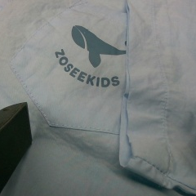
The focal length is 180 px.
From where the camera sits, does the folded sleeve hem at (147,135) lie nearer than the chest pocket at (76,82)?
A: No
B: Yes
B: Yes

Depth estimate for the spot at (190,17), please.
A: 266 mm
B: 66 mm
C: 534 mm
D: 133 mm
D: 133 mm

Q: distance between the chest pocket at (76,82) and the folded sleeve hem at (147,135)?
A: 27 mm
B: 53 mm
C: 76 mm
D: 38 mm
B: 53 mm

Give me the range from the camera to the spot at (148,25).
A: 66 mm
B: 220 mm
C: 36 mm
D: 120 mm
D: 120 mm

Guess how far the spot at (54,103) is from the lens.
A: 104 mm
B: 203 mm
A: 104 mm

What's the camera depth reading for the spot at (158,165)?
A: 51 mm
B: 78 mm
B: 78 mm

